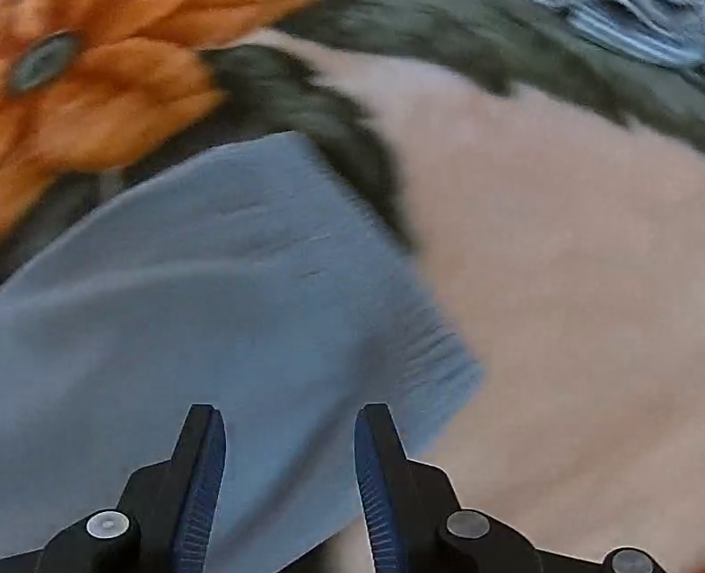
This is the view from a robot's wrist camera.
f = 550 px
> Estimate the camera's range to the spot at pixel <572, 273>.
I'd say 0.221 m.
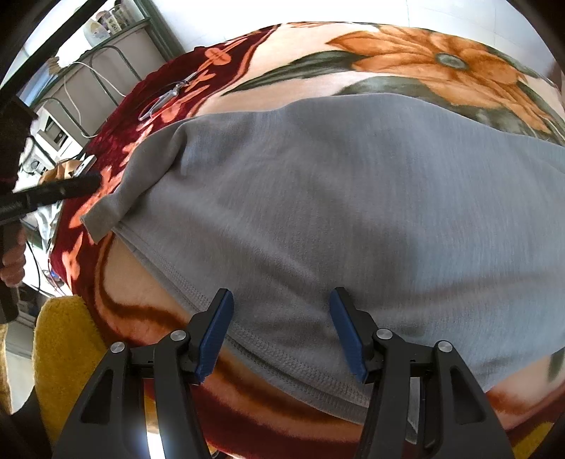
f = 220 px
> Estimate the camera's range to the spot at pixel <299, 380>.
I'd say 0.097 m.
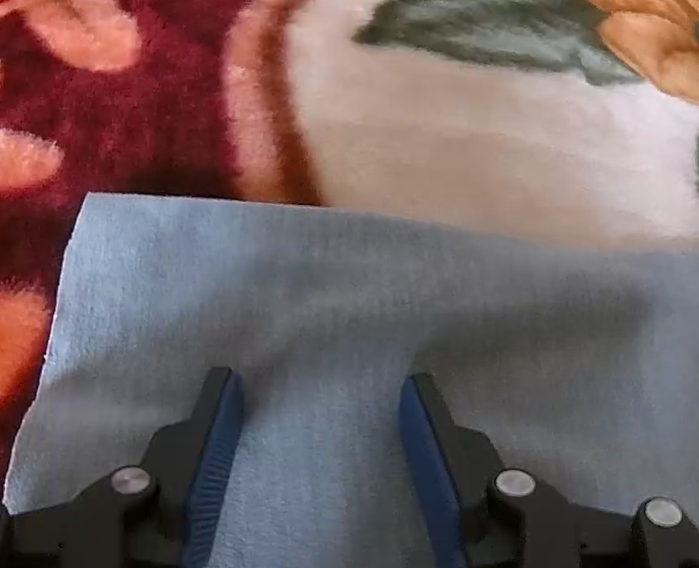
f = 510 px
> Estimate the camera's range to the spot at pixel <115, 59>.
I'd say 0.176 m.
